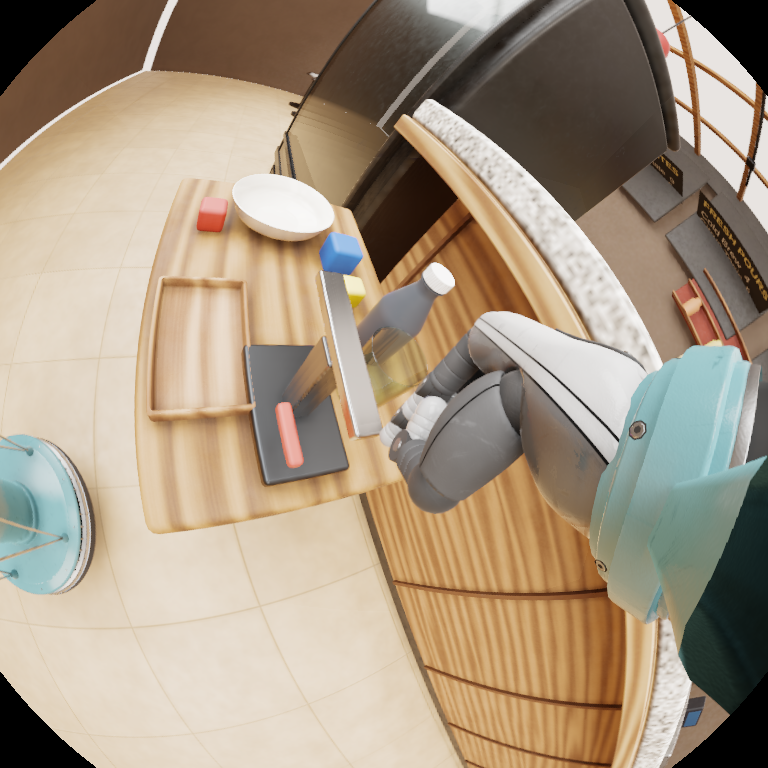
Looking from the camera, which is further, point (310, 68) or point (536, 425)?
point (310, 68)

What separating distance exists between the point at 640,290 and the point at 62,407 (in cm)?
537.0

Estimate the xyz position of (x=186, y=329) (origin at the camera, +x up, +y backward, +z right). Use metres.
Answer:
(0.063, -0.276, -0.228)

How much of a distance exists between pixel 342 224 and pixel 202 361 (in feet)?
1.418

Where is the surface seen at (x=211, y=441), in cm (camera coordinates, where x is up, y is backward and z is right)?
(-5.9, -25.5, -17.6)

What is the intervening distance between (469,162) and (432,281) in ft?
1.165

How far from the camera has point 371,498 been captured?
108.5 cm

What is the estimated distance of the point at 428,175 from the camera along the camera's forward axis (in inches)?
27.50

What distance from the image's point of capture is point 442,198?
0.797 metres

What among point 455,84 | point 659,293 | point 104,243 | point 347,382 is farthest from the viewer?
point 659,293

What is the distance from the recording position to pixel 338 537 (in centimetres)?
103.3

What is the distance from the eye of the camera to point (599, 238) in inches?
121.42

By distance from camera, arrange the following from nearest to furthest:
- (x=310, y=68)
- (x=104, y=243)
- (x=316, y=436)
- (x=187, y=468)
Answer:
(x=187, y=468) < (x=316, y=436) < (x=104, y=243) < (x=310, y=68)

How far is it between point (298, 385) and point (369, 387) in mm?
84

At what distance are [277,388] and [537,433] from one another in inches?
11.09

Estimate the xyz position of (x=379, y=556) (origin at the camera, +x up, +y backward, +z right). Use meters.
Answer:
(-0.723, -1.064, -0.019)

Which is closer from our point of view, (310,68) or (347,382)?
(347,382)

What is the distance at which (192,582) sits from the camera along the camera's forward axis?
0.656 meters

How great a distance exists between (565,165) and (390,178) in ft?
2.179

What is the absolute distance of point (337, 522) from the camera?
1.061m

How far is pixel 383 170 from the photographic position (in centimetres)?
72.2

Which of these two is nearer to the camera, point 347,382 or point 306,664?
point 347,382

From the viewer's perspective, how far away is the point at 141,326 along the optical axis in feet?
0.823
